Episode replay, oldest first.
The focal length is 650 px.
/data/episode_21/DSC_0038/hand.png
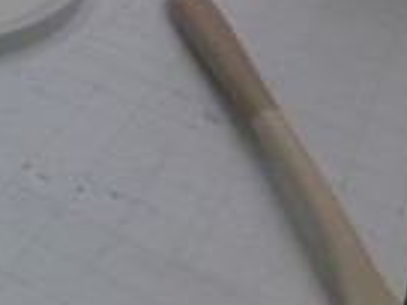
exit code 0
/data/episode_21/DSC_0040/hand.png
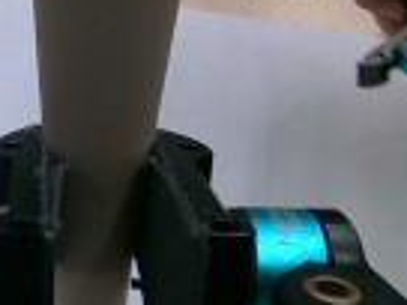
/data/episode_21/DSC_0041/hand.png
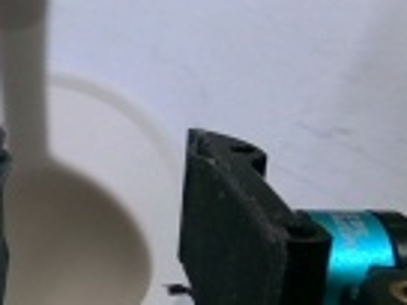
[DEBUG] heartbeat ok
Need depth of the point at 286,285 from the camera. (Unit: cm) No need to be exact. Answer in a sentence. I'd say 8 centimetres.
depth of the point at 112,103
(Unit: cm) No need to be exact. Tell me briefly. About 44 centimetres.
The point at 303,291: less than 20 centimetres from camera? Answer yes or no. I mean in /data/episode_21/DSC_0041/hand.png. yes
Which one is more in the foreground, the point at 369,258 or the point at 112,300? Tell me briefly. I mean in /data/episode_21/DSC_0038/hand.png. Should be the point at 112,300.
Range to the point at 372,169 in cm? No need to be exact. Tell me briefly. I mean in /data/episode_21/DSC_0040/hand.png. Estimated at 51 centimetres.
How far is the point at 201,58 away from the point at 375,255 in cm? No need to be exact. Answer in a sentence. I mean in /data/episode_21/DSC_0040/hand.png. It comes to 20 centimetres.
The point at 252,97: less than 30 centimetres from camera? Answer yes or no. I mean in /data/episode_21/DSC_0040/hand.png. no
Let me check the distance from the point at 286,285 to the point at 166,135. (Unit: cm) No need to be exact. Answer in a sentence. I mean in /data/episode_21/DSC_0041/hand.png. I'd say 37 centimetres.
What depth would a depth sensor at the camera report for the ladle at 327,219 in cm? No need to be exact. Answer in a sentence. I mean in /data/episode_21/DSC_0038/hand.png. The camera is 27 centimetres from the ladle at 327,219.
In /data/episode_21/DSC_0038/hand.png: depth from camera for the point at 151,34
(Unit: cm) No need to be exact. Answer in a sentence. It's about 36 centimetres away.
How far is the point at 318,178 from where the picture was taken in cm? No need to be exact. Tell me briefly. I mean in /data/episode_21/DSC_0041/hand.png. 47 centimetres.
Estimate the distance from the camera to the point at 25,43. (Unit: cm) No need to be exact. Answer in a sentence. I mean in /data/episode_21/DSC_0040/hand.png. I'd say 53 centimetres.
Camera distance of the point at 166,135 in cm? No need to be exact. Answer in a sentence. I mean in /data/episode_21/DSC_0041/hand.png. It's roughly 44 centimetres from the lens.
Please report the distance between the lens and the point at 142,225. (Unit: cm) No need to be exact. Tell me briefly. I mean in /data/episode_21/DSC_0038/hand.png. Maybe 25 centimetres.
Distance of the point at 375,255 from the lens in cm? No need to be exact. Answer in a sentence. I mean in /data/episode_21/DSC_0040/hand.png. It's about 46 centimetres away.
